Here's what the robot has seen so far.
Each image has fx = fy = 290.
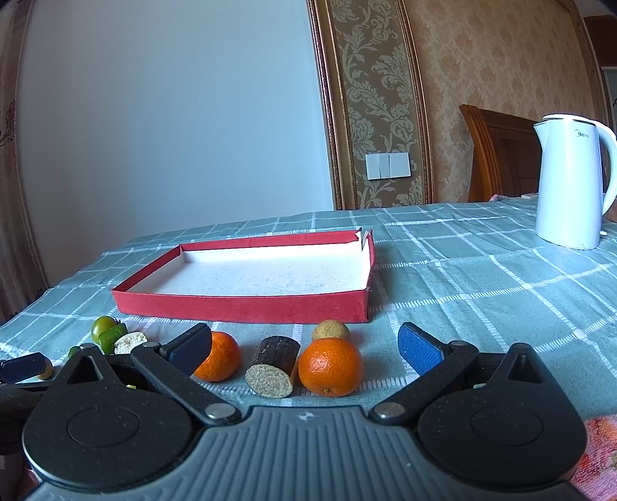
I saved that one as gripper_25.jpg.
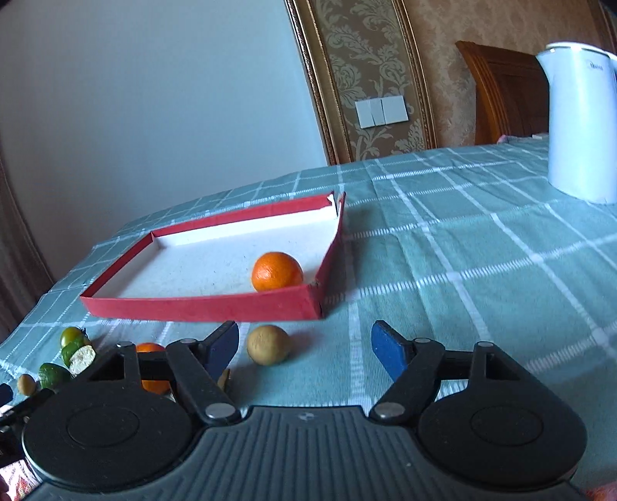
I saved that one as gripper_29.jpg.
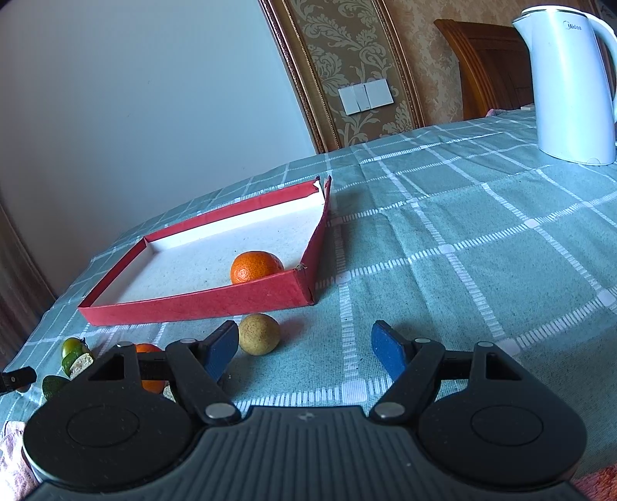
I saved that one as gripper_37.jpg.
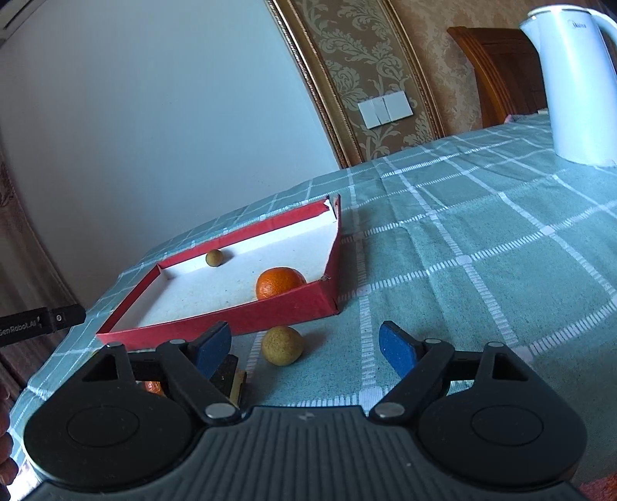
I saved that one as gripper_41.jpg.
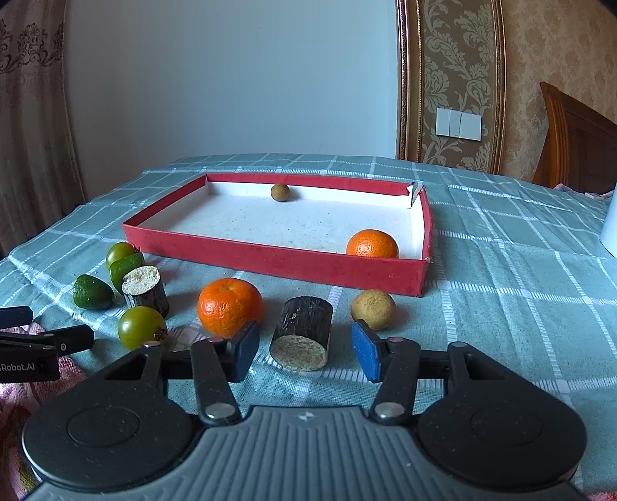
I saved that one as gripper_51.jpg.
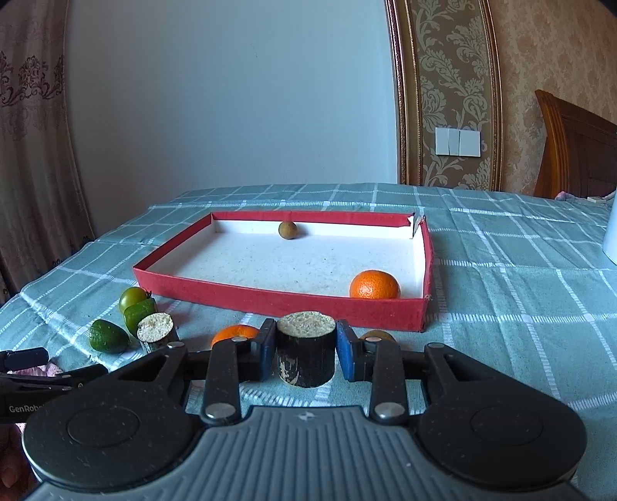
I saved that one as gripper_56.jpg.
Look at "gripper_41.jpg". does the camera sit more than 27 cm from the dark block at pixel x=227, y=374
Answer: No
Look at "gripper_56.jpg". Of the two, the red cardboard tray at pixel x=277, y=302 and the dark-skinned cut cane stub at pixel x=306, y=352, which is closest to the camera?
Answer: The dark-skinned cut cane stub
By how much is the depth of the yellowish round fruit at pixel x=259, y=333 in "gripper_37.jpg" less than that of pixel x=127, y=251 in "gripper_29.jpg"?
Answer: 21.6 cm
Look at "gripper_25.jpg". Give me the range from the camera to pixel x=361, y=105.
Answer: 86.1 cm
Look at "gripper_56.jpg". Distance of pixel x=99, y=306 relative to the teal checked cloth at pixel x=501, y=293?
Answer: 46.2 cm
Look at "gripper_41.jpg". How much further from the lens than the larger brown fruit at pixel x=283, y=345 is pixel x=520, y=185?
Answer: 8.2 cm
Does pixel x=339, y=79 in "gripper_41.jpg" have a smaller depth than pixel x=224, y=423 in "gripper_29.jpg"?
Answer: No
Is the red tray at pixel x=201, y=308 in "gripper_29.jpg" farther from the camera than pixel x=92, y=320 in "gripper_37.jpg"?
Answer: No
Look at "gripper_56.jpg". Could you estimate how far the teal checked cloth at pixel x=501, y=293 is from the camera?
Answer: 24.7 cm
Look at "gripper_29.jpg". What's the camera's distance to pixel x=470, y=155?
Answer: 51.4 cm
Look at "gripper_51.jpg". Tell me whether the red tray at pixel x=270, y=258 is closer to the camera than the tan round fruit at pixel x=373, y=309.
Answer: No
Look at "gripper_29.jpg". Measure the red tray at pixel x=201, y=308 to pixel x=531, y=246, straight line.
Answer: 31.2 cm
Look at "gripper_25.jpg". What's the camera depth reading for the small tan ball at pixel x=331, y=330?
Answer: 22.1 cm
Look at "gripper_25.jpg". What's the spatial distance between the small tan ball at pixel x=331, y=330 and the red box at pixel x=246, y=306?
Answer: 9.0 cm
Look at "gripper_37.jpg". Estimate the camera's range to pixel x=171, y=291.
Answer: 30.5 cm
